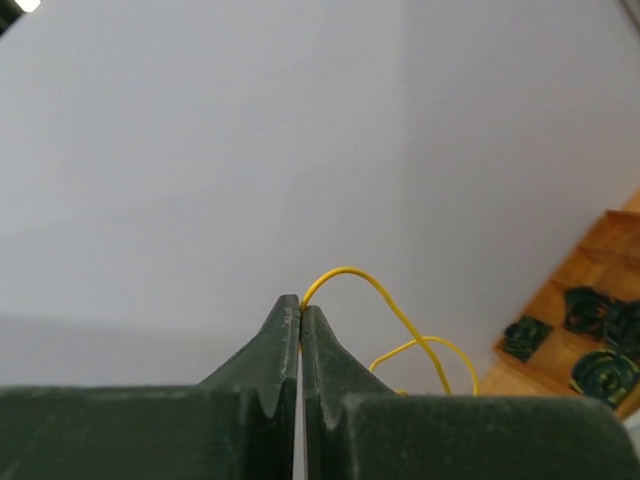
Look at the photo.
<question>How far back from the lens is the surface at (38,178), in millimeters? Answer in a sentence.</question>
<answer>The camera sees the surface at (38,178) at a depth of 621 mm.</answer>
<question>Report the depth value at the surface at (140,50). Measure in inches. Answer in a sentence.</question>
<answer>The surface at (140,50) appears at a camera distance of 25.2 in.</answer>
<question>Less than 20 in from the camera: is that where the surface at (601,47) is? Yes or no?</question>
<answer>No</answer>
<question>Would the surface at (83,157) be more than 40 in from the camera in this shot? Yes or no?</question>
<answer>No</answer>
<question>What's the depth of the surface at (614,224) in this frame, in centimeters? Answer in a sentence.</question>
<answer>Looking through the camera, the surface at (614,224) is about 89.8 cm away.</answer>
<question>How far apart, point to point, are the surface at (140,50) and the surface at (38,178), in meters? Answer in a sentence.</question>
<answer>The distance separating the surface at (140,50) and the surface at (38,178) is roughly 0.222 m.</answer>
